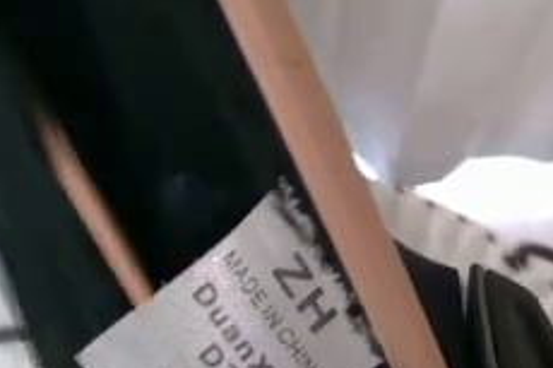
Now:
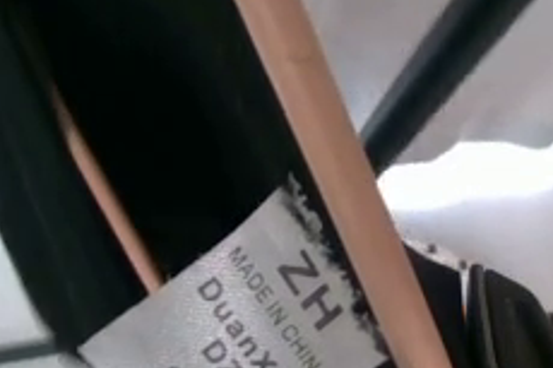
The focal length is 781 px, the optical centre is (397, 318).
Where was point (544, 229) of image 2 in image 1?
[551, 213]
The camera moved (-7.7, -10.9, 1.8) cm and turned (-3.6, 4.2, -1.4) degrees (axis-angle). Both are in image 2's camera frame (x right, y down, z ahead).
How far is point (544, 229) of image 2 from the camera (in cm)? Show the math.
In image 1: (551, 213)
Lens distortion: small
Corrected for the turn = (551, 213) rotated by (3.6, -4.2, 1.4) degrees = (497, 167)
Shift in y = 167 - 229 = -62 px
Pixels from centre = 167 - 318 = -151 px
Depth = (focal length * move down - pixels from centre * move ahead) / shift = (781 * (-10.9) - (-151) * 1.8) / (-62) = (-8512.9 - (-271.8)) / (-62) = -8241.1 / (-62) = 132.9 cm
